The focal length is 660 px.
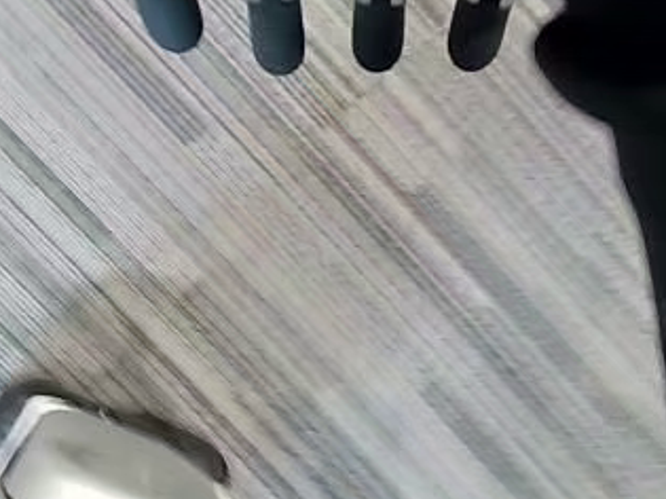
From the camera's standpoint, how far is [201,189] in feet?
1.936

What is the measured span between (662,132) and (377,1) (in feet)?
0.355

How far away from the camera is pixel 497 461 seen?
1.949ft

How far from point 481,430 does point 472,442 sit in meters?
0.014

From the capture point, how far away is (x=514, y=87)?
2.179ft

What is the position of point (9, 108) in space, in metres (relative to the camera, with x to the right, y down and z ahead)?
(-0.276, -0.120, 0.574)

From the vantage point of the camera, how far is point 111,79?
1.948 ft

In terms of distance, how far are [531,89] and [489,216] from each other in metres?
0.145

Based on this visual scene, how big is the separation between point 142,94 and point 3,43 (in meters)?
0.123

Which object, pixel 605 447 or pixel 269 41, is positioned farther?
pixel 605 447

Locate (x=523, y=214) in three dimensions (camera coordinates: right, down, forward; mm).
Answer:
(185, -33, 640)

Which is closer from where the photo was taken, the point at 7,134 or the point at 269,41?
the point at 269,41

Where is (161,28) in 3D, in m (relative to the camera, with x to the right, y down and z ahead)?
(-0.041, -0.052, 0.158)

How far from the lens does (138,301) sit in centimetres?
56.4

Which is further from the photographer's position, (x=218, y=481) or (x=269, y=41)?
(x=218, y=481)

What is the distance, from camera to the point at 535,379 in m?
0.613

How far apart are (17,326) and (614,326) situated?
53.7 centimetres

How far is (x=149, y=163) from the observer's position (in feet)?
1.925

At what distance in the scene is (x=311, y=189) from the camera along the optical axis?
1.993 feet

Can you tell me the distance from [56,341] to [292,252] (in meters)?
0.209

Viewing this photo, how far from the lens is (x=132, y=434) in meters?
0.512
